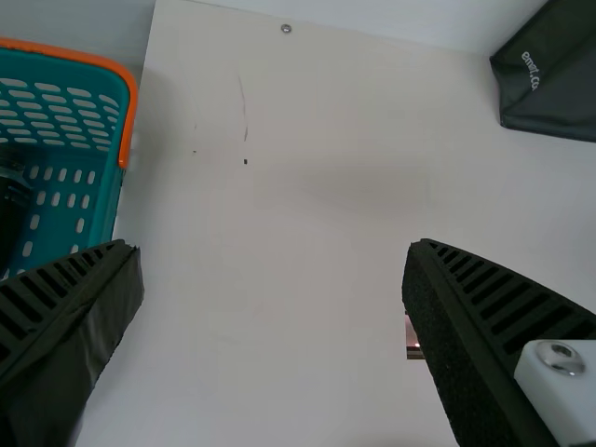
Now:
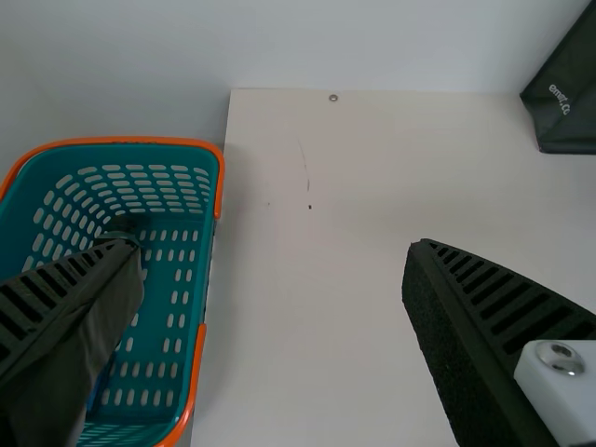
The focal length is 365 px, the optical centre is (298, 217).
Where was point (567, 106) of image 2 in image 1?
[537, 79]
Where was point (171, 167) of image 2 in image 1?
[68, 89]
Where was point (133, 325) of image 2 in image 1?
hidden
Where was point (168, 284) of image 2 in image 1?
[66, 235]
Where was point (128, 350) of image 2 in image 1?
hidden
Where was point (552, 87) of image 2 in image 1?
[526, 54]
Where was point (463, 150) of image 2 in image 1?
[423, 113]
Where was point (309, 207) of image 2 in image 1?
[245, 161]
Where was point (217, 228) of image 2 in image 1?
[126, 176]
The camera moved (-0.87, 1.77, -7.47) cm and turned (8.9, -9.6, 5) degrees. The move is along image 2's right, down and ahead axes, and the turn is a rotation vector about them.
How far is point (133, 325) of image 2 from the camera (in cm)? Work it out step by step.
Same point in image 1: hidden, so can't triangulate
Depth ≈ 56.5 cm
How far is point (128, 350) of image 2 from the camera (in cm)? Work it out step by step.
Same point in image 1: hidden, so can't triangulate
Depth ≈ 54.6 cm
